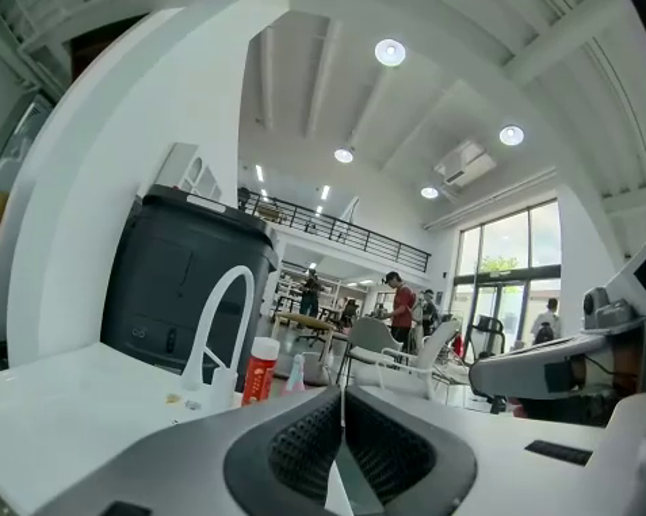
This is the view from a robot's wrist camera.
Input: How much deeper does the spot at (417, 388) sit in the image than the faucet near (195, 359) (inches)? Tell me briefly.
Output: by 28 inches
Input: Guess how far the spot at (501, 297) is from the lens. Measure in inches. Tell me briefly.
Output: Approximately 168 inches.
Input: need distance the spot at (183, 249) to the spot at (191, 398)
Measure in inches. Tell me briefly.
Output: 18 inches
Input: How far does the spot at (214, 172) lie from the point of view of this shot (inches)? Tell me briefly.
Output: It's about 97 inches away.
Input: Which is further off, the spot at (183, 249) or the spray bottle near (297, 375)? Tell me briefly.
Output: My answer is the spot at (183, 249).
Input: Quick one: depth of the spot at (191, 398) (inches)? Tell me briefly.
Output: Depth: 15 inches.
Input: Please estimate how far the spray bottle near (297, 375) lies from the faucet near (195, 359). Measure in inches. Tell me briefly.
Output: Best guess: 10 inches.
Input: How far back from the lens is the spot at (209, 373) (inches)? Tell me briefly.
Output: Depth: 24 inches.
